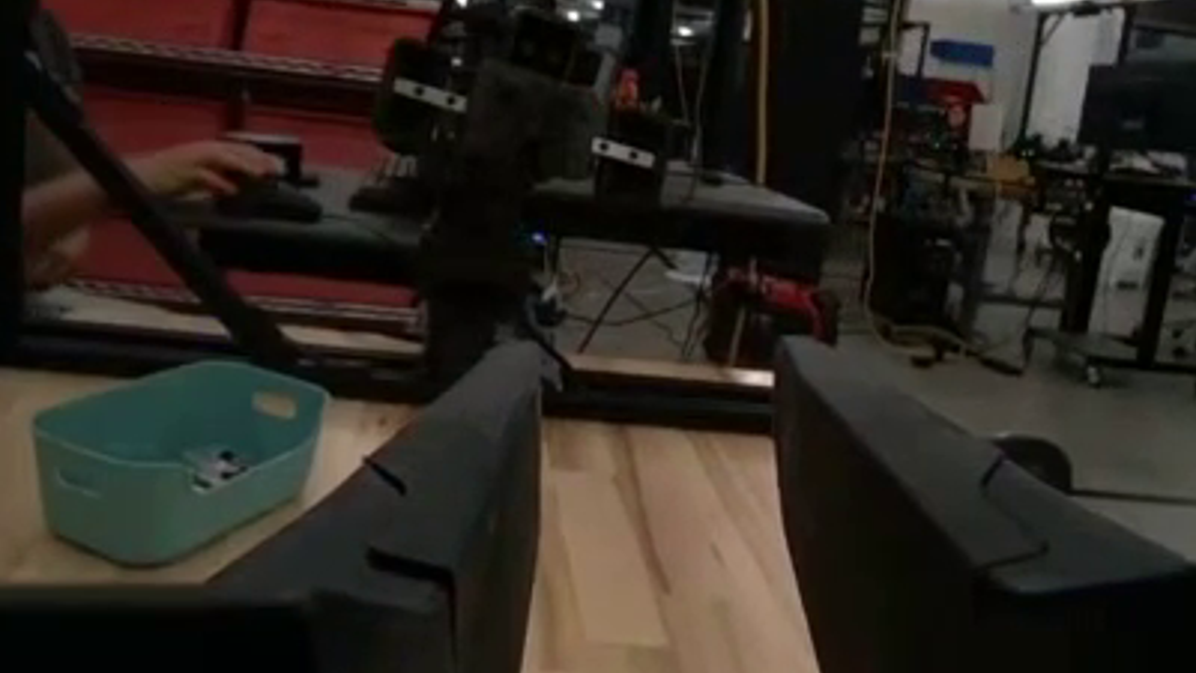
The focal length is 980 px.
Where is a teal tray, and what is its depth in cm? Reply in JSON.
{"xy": [142, 501], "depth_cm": 46.6}
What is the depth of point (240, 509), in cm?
51.3
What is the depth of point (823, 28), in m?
3.31
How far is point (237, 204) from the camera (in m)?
1.09
